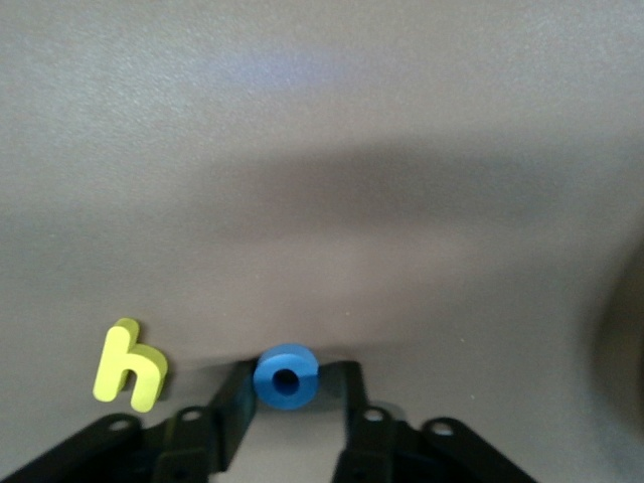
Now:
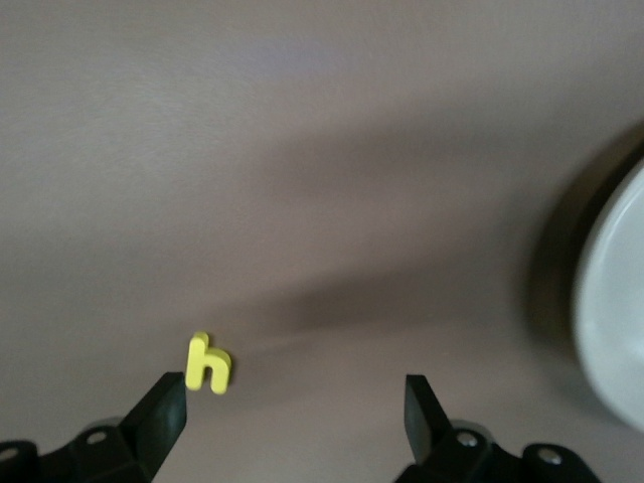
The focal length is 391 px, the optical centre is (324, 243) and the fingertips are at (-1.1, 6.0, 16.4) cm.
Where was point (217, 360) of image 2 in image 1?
[145, 363]
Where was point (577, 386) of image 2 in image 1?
[638, 463]
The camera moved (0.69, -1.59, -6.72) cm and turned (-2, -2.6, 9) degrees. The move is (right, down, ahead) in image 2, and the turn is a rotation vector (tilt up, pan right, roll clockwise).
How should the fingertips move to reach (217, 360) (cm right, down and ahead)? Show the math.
In image 1: (145, 363)
Lens distortion: small
Corrected for the turn = (145, 363) rotated by (2, 2.6, -9) degrees = (187, 371)
Disparity in x = 187 - 217 = -30 px
Pixels from centre = 187 - 324 = -137 px
Depth = (focal length * move right - pixels from centre * move ahead) / disparity = (391 * 0.69 - (-137) * (-6.72)) / (-30) = (269.79 - 920.64) / (-30) = -650.85 / (-30) = 21.7 cm
Right of the camera = (x - centre x) * depth / focal length = (217 - 324) * 21.7 / 391 = -5.9 cm
Down from the camera = (y - centre y) * depth / focal length = (360 - 243) * 21.7 / 391 = 6.5 cm
Offset = (right, down, depth) - fingertips = (-5.9, 6.5, 21.7) - (-1.1, 6.0, 16.4) = (-4.8, 0.5, 5.3) cm
Between the fingers? no
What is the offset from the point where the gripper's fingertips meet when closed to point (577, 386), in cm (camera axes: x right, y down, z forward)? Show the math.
In image 1: (638, 463)
Lens distortion: small
Corrected for the turn = (638, 463) rotated by (2, 2.6, -9) degrees = (693, 400)
Disparity in x = 693 - 577 = 116 px
Pixels from centre = 693 - 324 = 369 px
Depth = (focal length * move right - pixels from centre * move ahead) / disparity = (391 * 0.69 - 369 * (-6.72)) / 116 = (269.79 - (-2479.68)) / 116 = 2749.47 / 116 = 23.7 cm
Right of the camera: about 15.5 cm
Down from the camera: about 8.8 cm
Offset = (right, down, depth) - fingertips = (15.5, 8.8, 23.7) - (-1.1, 6.0, 16.4) = (16.6, 2.8, 7.3) cm
Between the fingers? no
